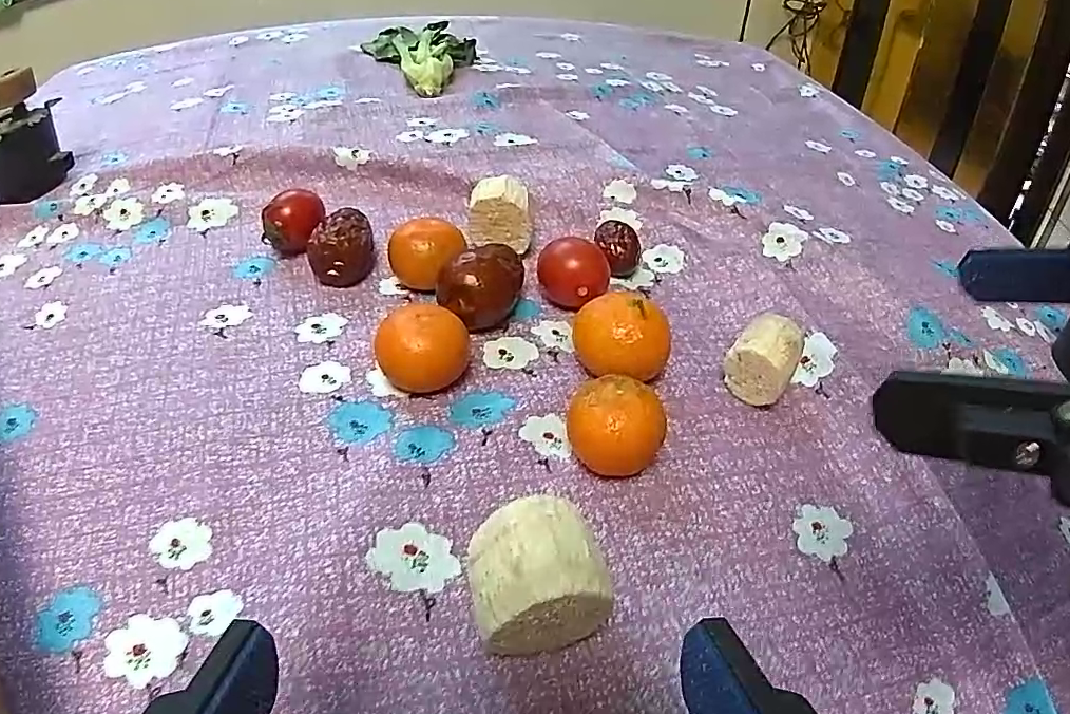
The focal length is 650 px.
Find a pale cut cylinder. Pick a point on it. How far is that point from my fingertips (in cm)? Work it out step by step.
Where the fingertips would meet: at (476, 625), depth ≈ 13.1 cm
Pale cut cylinder: at (537, 577), depth ≈ 14.9 cm
Ahead = object depth - fingertip depth = 14.9 - 13.1 = 1.8 cm
Right of the fingertips ≈ 1.4 cm
Down from the fingertips ≈ -0.7 cm
Total distance = √(ahead² + right² + down²) = √(1.8² + 1.4² + (-0.7)²) = 2.4 cm
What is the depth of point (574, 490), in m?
0.20
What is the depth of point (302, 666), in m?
0.16
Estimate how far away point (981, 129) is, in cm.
107.6
